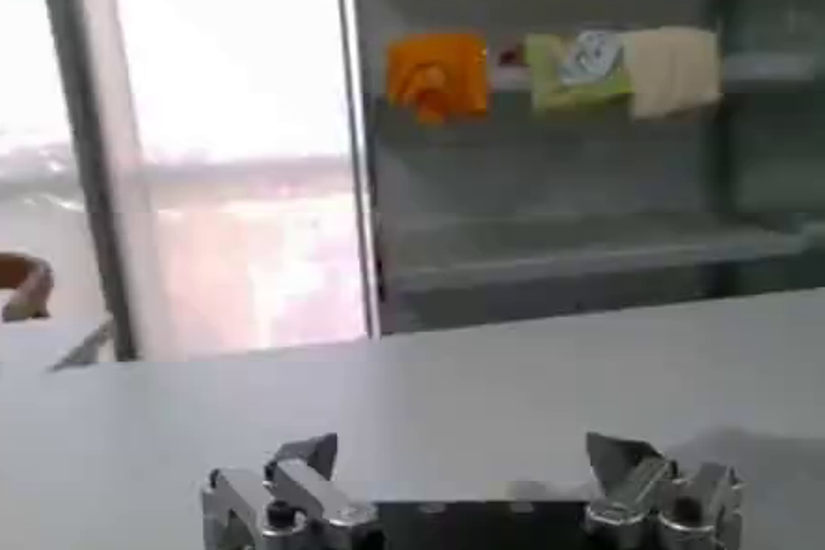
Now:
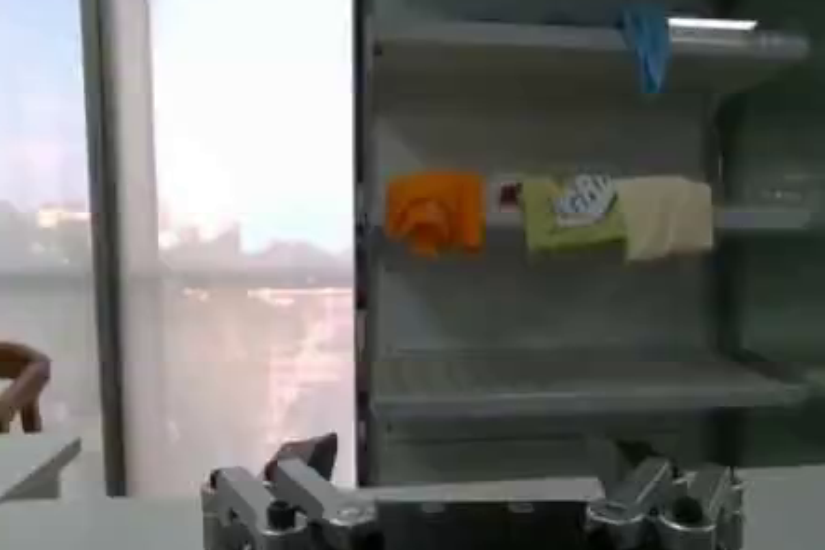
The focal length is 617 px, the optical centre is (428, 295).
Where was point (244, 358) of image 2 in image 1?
[245, 252]
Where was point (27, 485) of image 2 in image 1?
[73, 358]
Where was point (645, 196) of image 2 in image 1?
[652, 48]
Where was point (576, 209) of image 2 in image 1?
[581, 67]
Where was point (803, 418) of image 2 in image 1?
[802, 269]
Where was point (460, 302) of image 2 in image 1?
[461, 179]
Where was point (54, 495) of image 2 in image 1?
[99, 368]
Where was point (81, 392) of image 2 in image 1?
[84, 297]
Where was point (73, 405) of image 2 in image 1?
[78, 311]
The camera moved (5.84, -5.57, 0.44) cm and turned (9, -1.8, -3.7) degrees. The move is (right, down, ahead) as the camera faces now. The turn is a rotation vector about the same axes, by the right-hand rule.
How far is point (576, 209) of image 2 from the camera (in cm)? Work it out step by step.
Match in image 1: (581, 67)
Lens distortion: small
Without the rotation = (581, 67) rotated by (-9, 1.8, 3.7) degrees = (606, 181)
Parallax in x = 606 - 576 = 30 px
Pixels from centre = 606 - 428 = 178 px
Depth = (focal length * move right - pixels from centre * move ahead) / parallax = (617 * 5.84 - 178 * 0.44) / 30 = (3603.28 - 78.32) / 30 = 3524.96 / 30 = 117.5 cm
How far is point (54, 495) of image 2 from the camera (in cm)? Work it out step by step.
Match in image 1: (99, 368)
Lens distortion: small
Without the rotation = (99, 368) rotated by (-9, 1.8, 3.7) degrees = (107, 445)
Parallax in x = 107 - 54 = 53 px
Pixels from centre = 107 - 428 = -321 px
Depth = (focal length * move right - pixels from centre * move ahead) / parallax = (617 * 5.84 - (-321) * 0.44) / 53 = (3603.28 - (-141.24)) / 53 = 3744.52 / 53 = 70.7 cm
